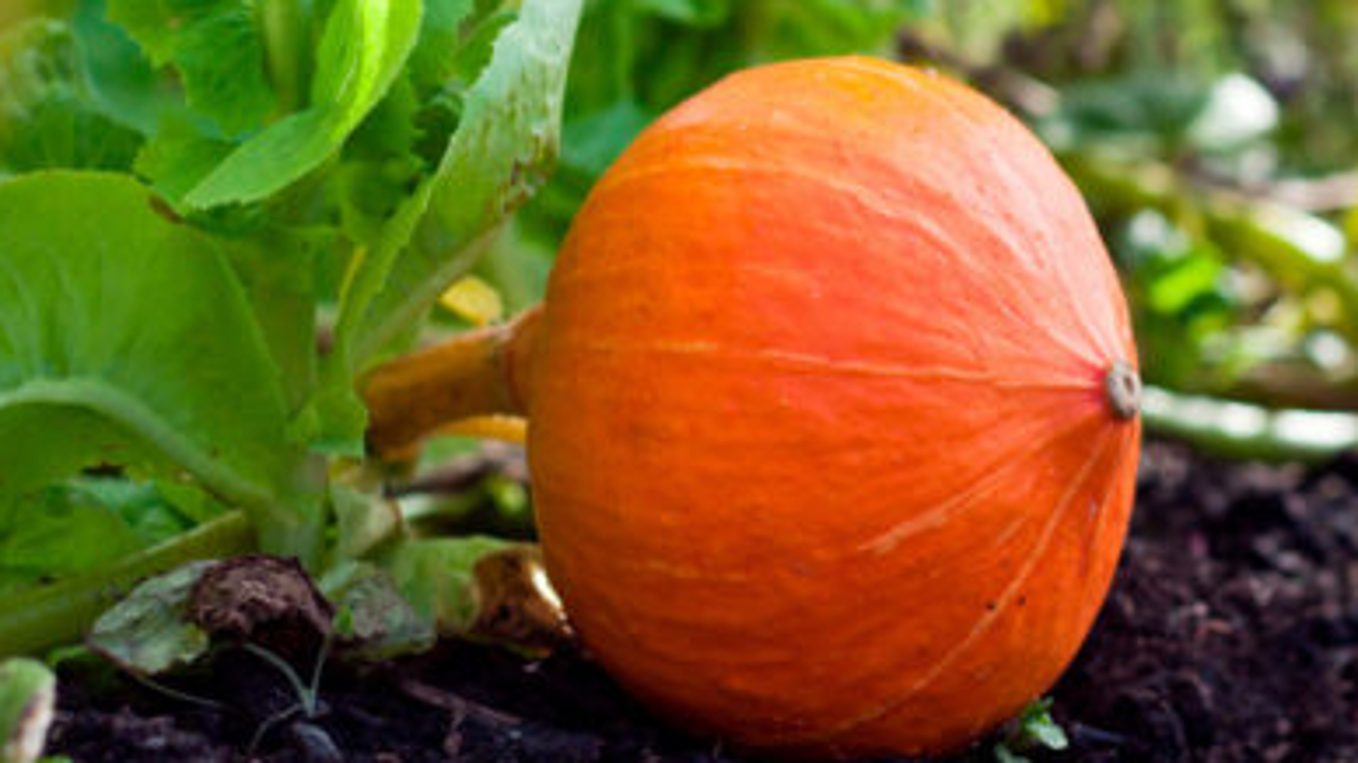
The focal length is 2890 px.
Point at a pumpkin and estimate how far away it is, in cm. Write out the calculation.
Pixel: (831, 414)
Opposite edges: (831, 64), (831, 750)
Apparent span = 750 - 64 = 686 px
Real span: about 17.4 cm
Depth = focal length * real span / apparent span = 2890 * 17.4 / 686 = 73.3 cm
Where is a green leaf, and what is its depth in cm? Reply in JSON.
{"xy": [474, 166], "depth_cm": 72.3}
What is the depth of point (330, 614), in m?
0.736
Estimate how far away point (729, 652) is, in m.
0.734
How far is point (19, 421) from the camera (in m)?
0.733
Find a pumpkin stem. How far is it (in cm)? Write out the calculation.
Pixel: (442, 386)
Opposite edges: (369, 425), (533, 313)
Apparent span = sqrt((533 - 369)^2 + (425 - 313)^2) = 199 px
Real span: about 5.7 cm
Depth = focal length * real span / apparent span = 2890 * 5.7 / 199 = 82.8 cm
